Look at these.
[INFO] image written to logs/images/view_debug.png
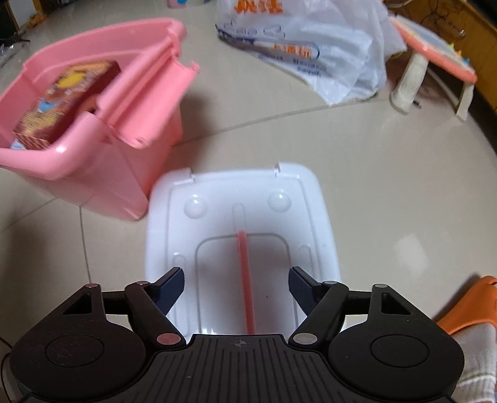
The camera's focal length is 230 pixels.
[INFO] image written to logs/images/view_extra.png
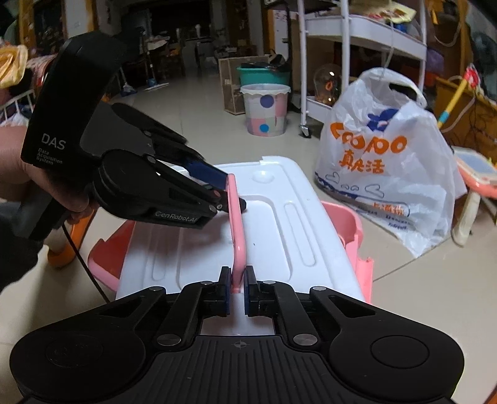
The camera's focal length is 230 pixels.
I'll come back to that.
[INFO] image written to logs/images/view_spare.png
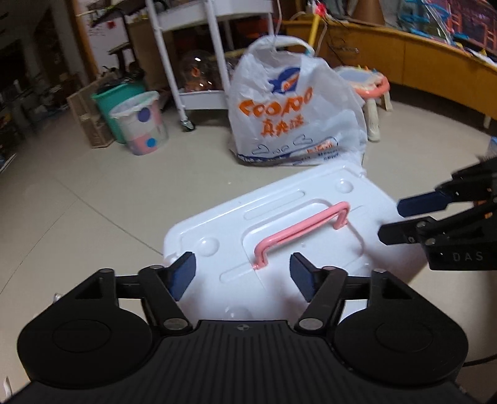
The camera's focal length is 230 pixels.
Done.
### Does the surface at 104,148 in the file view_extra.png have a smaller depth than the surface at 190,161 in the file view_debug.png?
yes

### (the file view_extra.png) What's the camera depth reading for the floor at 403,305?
0.301 m

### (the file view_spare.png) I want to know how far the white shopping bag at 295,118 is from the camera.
0.490 m

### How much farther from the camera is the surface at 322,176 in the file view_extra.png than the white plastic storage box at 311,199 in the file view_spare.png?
0.262 m

